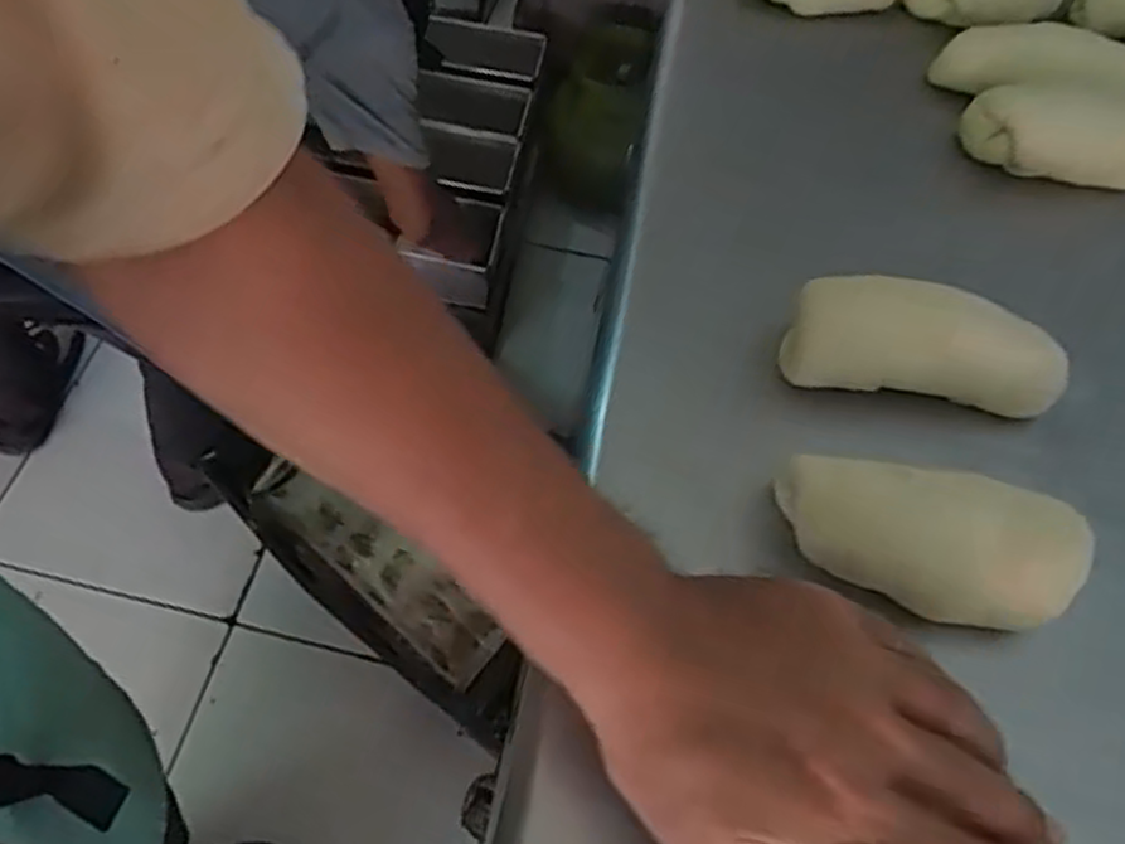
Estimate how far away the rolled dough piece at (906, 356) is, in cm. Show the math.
Edges: (789, 325), (1069, 367)
Real size ~ 13.5 cm
Size in the image = sqrt((1069 - 789)**2 + (367 - 325)**2) = 283 px
Focal length ~ 930 px
Distance = focal length * real size / size in the image = 930 * 13.5 / 283 = 44.4 cm
